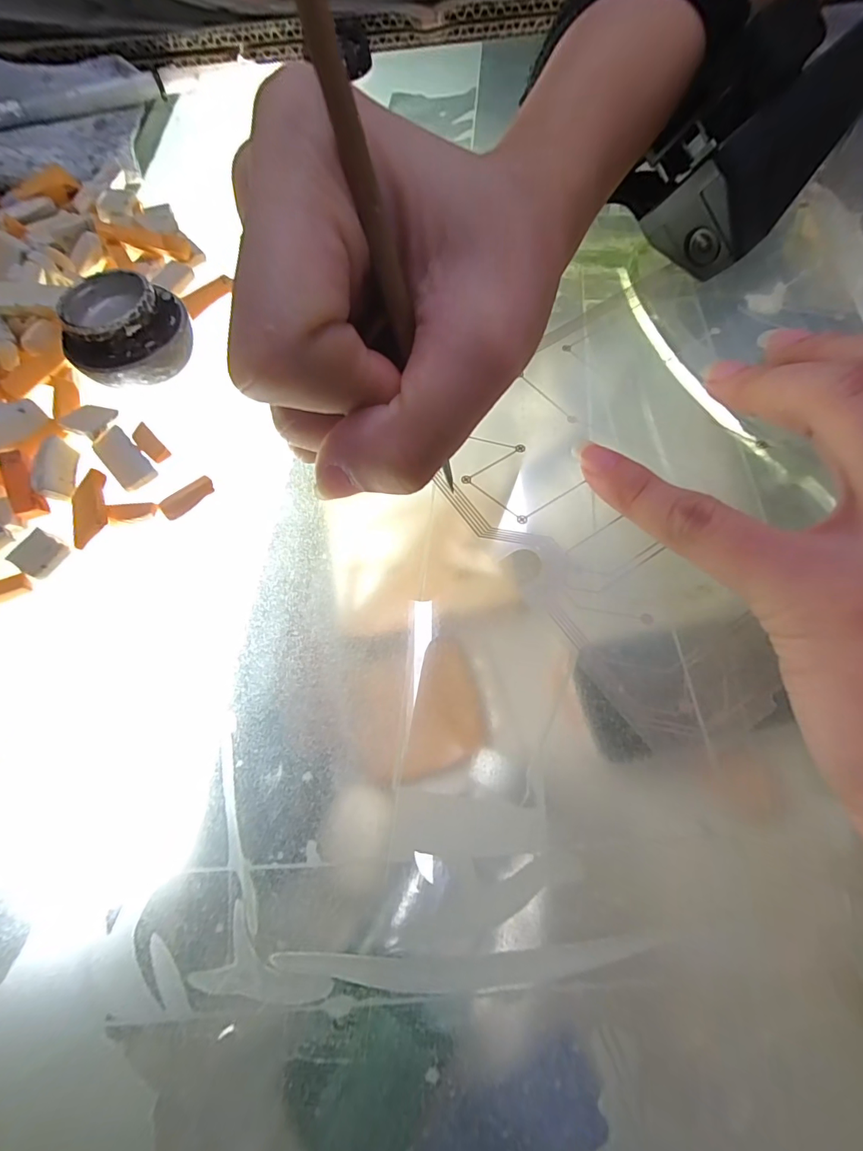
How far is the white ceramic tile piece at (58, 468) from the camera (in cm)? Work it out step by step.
Edge pixels: (55, 435), (55, 500)
True size ~ 1.9 cm
Size in pixels = 500 - 435 = 65 px
Focal length ~ 440 px
Depth = focal length * true size / size in pixels = 440 * 1.9 / 65 = 12.9 cm
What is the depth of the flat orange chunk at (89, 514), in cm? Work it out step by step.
Edge pixels: (89, 470), (91, 540)
True size ~ 1.9 cm
Size in pixels = sqrt((91 - 89)**2 + (540 - 470)**2) = 70 px
Depth = focal length * true size / size in pixels = 440 * 1.9 / 70 = 11.9 cm
